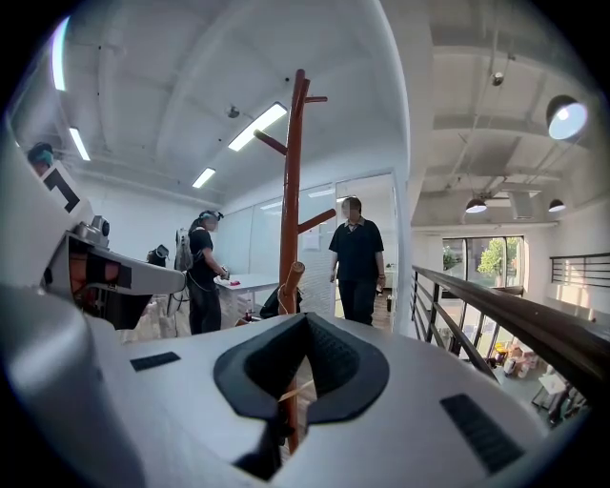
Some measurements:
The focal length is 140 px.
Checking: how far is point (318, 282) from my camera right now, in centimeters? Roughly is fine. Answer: 229 cm
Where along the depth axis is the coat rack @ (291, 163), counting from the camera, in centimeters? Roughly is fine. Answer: 27 cm
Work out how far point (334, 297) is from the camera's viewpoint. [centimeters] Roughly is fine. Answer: 210 cm
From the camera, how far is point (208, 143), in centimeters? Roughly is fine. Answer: 251 cm
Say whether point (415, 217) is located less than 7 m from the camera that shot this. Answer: Yes
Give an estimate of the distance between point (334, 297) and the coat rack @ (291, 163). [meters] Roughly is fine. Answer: 2.13 m
